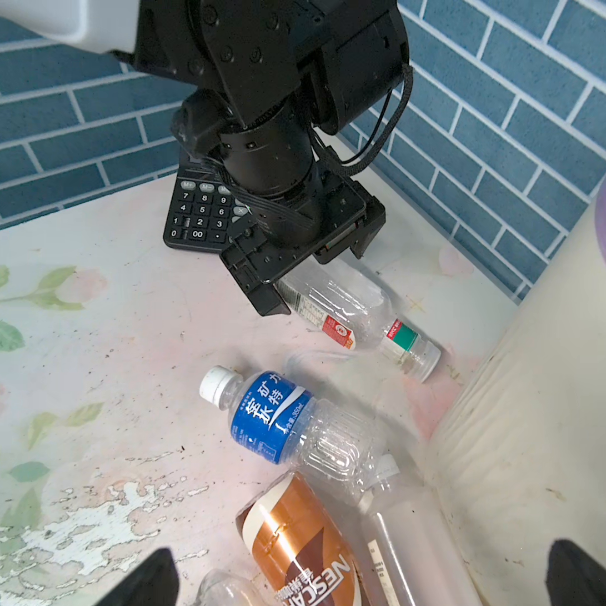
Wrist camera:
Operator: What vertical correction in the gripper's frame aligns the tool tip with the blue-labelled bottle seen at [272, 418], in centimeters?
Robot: 9.1 down
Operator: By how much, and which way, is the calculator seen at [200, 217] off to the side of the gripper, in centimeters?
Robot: 18.1 to the left
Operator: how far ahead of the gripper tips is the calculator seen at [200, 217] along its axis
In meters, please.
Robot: 0.402
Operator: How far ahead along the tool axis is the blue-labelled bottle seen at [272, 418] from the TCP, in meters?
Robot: 0.180
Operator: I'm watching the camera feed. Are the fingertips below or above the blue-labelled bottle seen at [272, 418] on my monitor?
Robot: below
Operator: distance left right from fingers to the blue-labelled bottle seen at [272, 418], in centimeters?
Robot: 6.4 to the left
